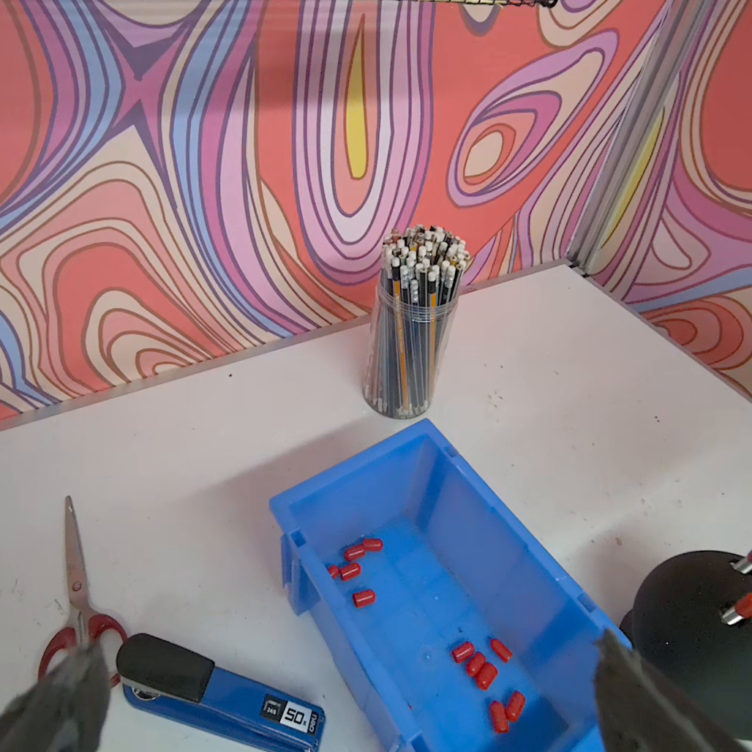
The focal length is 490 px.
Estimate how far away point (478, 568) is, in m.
0.415
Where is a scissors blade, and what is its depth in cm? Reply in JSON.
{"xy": [76, 575], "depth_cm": 42.2}
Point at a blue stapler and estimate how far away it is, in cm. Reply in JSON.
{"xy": [174, 682], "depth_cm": 32.4}
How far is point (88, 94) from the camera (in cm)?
41.4
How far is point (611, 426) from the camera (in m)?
0.581
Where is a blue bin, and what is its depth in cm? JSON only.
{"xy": [461, 578], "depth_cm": 44.3}
